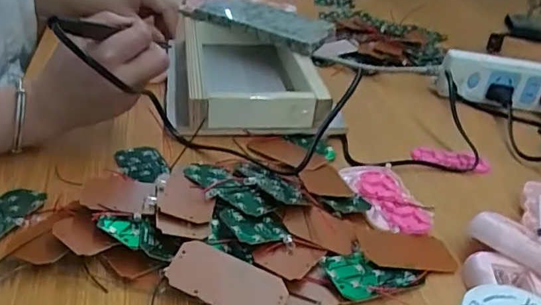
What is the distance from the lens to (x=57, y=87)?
1.388 ft

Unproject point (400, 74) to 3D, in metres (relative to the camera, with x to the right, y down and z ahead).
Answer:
(0.168, -0.100, 0.688)

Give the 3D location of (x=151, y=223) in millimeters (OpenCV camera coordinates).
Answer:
(-82, 48, 346)

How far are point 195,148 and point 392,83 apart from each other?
322 millimetres

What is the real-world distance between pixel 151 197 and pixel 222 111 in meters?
0.16

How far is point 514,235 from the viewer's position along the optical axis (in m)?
0.37

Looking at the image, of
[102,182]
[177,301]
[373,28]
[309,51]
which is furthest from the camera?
[373,28]

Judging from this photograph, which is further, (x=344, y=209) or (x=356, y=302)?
(x=344, y=209)

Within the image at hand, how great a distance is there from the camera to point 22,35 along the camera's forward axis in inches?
23.91

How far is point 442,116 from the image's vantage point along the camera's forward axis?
0.68 metres

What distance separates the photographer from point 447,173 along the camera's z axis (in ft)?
1.64

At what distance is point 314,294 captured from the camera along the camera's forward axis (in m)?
0.33

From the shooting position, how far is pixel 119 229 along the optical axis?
0.33 meters

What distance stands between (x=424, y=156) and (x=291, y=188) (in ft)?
0.57

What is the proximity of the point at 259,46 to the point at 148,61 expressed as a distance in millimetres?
279

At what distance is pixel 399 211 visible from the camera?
1.345 feet

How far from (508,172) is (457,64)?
0.556ft

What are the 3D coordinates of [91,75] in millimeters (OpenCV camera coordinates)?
(-144, -62, 411)

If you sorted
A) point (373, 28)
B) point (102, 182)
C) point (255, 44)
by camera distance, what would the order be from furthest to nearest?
point (373, 28) → point (255, 44) → point (102, 182)

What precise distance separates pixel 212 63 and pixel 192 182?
0.39 meters

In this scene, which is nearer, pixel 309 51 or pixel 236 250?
pixel 236 250

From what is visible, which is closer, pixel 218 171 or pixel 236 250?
pixel 236 250

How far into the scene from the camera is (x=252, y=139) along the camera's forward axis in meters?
0.50
